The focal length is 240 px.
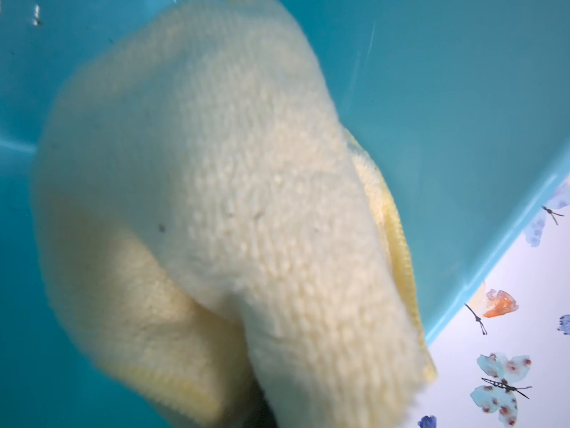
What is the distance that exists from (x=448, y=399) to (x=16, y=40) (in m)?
0.810

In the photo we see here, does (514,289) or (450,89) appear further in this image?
(514,289)

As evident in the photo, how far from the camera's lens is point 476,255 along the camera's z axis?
0.293 feet

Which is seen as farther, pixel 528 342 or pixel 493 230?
pixel 528 342

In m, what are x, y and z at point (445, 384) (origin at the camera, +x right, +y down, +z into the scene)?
(0.368, 0.365, 0.536)

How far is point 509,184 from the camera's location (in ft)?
0.263

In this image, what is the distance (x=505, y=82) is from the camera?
7.7cm

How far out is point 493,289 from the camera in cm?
50.1

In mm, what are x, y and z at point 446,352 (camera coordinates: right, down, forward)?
(367, 293, 532)

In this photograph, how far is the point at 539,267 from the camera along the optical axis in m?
0.477

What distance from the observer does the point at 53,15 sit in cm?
12.9

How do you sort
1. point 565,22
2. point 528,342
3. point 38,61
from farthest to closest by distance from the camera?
1. point 528,342
2. point 38,61
3. point 565,22

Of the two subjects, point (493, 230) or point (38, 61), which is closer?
point (493, 230)

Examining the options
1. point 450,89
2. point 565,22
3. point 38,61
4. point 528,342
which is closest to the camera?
point 565,22

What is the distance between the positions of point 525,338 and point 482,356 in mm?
90

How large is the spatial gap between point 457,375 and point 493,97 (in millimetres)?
668

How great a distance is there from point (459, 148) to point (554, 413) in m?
0.762

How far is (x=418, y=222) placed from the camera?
0.102 m

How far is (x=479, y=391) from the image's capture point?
1.699ft

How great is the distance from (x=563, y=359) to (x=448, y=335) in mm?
215

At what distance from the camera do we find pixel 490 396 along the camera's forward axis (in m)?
0.513

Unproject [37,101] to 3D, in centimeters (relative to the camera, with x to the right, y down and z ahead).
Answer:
(-13.4, -5.7, 13.4)

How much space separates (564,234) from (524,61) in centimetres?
63.2
